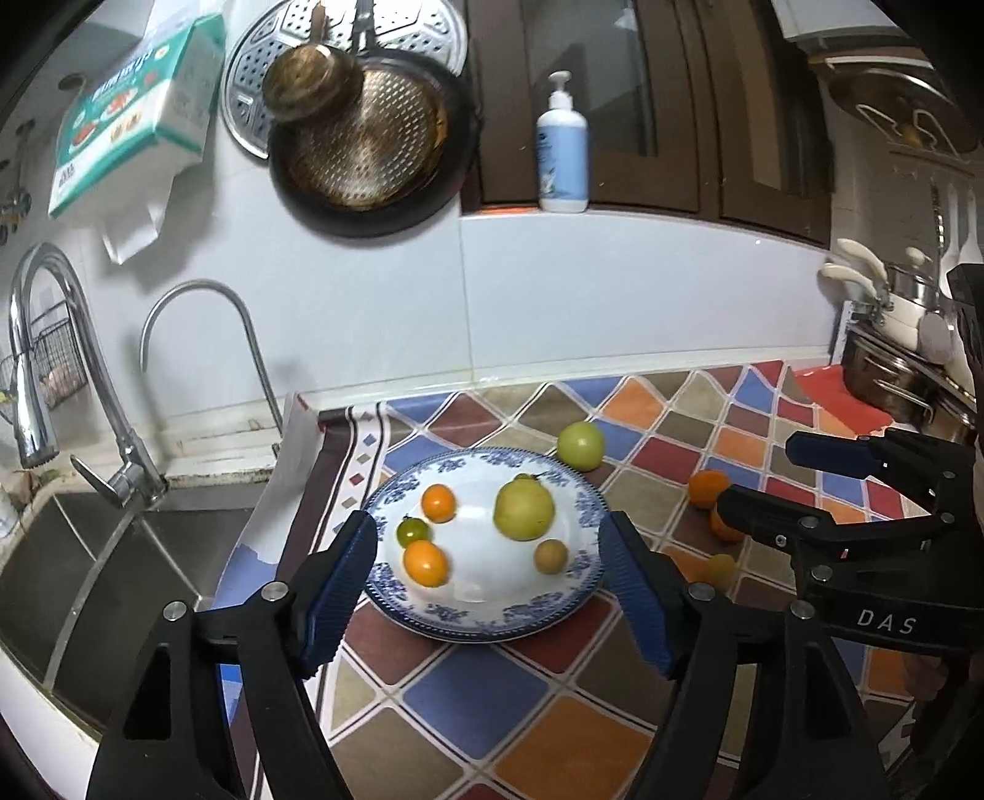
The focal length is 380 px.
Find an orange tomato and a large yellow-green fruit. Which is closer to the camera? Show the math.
Orange tomato: at (425, 562), depth ≈ 25.5 cm
Large yellow-green fruit: at (524, 504), depth ≈ 28.1 cm
Compare the depths: 25.5 < 28.1
Answer: orange tomato
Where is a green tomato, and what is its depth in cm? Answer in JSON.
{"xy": [411, 532], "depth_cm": 28.7}
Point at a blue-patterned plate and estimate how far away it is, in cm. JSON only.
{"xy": [493, 598], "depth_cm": 25.0}
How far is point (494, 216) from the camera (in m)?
0.378
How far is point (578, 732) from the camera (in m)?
0.160
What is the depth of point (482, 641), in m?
0.210
